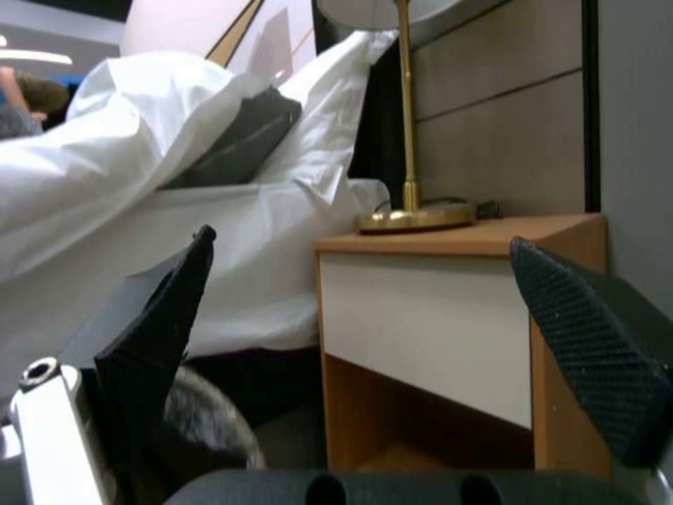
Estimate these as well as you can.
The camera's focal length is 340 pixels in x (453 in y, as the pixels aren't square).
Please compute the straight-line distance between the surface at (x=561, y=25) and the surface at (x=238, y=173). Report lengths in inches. approximately 24.6 inches
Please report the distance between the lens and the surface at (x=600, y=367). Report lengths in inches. approximately 3.2 inches
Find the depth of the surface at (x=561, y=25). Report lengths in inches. approximately 22.3 inches
